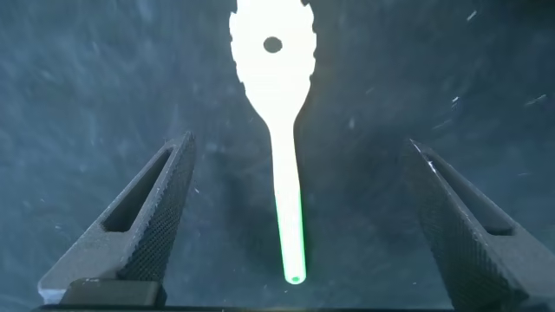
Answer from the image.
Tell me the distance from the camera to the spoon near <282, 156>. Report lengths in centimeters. Looking through the camera, the spoon near <282, 156> is about 14.8 cm away.
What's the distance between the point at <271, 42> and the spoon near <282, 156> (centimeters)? A straight line from the point at <271, 42> to the spoon near <282, 156> would be 5.6 cm long.
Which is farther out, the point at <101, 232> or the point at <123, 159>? Between the point at <101, 232> and the point at <123, 159>, the object deeper in the scene is the point at <123, 159>.
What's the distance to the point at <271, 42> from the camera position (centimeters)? The range from the camera to the point at <271, 42> is 13.1 cm.
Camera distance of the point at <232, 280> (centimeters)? The camera's distance to the point at <232, 280> comes out to 19.4 cm.
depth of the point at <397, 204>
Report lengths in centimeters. The camera is separated from the point at <397, 204> by 16.8 cm.
